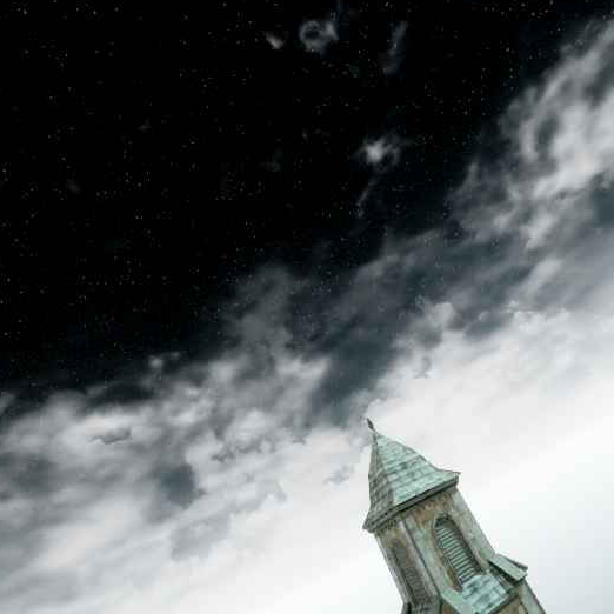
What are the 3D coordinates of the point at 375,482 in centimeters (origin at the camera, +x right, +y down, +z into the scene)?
(515, 1454, 2626)

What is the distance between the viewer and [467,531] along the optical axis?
2258 cm

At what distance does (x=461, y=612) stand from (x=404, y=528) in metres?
4.84

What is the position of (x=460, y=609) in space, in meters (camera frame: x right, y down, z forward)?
(8.31, 17.50, 18.67)

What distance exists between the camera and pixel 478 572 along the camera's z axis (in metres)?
21.1

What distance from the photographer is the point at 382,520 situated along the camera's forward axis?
78.8 ft

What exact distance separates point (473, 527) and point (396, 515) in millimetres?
5129

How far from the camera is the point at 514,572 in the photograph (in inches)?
804

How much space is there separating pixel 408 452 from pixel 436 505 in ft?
13.0

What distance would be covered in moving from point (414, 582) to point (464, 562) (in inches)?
134

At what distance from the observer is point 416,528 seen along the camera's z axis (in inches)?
871

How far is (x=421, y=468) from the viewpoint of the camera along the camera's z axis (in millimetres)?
25458

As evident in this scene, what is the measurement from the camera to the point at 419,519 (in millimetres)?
22514

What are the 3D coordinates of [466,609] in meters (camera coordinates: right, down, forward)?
(8.61, 17.48, 18.62)

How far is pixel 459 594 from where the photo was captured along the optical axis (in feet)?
65.4

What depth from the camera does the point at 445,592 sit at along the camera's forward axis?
19.9 meters
